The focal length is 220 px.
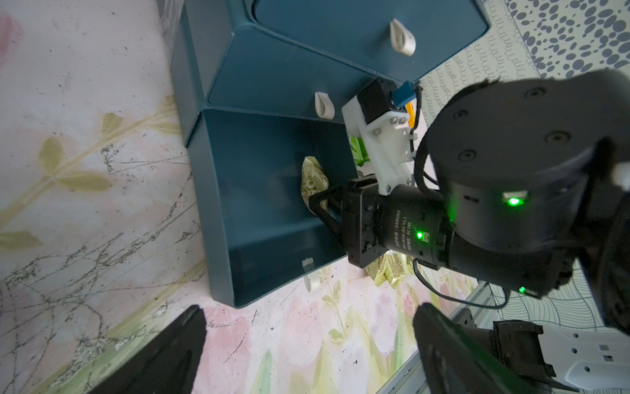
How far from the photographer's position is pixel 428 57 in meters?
0.187

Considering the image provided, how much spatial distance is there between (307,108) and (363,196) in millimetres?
94

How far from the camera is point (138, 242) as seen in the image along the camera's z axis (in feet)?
0.597

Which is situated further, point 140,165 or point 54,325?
point 140,165

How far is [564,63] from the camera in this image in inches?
20.69

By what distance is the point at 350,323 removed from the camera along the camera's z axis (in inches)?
11.53

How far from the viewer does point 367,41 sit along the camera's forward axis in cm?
14.9

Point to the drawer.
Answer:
[211, 221]

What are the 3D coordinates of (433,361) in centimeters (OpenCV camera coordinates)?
(4.7, 6.0, 8.4)

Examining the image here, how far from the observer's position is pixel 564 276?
0.377 ft

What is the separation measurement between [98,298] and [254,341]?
13.0 centimetres

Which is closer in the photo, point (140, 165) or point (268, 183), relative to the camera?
point (140, 165)

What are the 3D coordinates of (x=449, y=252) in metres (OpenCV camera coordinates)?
(0.100, 0.041, 0.159)

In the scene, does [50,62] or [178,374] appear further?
[50,62]

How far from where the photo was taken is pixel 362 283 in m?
0.327

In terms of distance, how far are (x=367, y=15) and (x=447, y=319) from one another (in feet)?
0.490

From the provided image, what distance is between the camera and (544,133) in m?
0.095

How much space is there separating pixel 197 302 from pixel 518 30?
2.985 ft
